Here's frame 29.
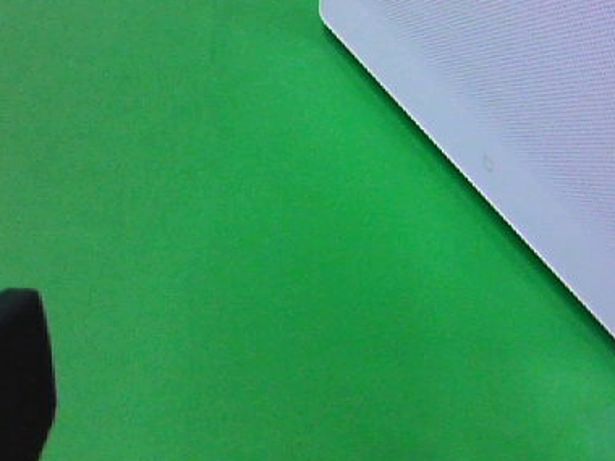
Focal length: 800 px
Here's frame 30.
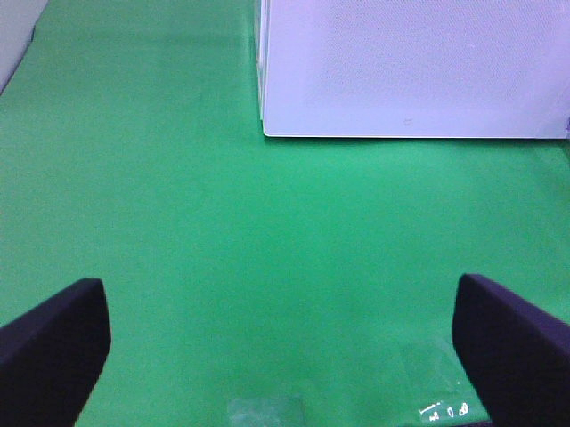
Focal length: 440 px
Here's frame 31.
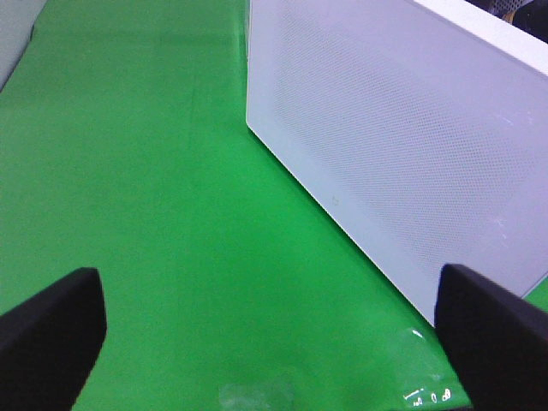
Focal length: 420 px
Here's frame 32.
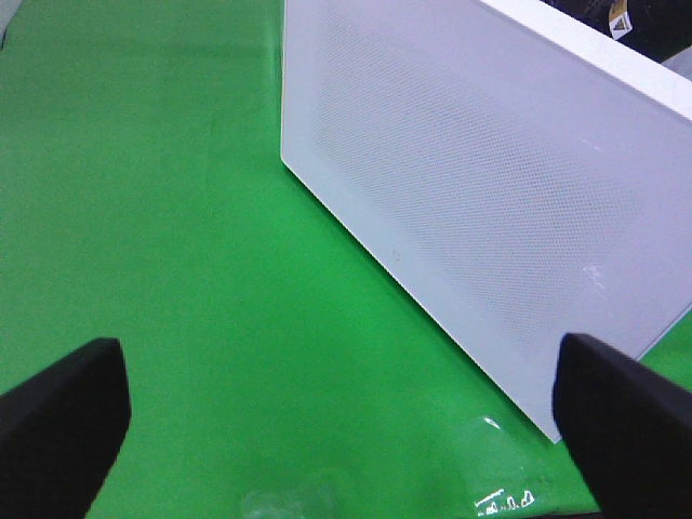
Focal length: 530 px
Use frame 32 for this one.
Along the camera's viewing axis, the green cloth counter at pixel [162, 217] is 489 mm out.
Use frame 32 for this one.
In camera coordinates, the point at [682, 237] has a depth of 236 mm.
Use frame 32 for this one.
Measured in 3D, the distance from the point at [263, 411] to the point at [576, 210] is 244 mm.
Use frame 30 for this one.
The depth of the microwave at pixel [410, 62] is 451 mm.
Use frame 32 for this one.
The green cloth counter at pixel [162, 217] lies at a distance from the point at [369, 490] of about 293 mm.
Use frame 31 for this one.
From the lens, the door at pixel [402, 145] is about 318 mm away.
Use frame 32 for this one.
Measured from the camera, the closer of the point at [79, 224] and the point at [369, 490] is the point at [369, 490].
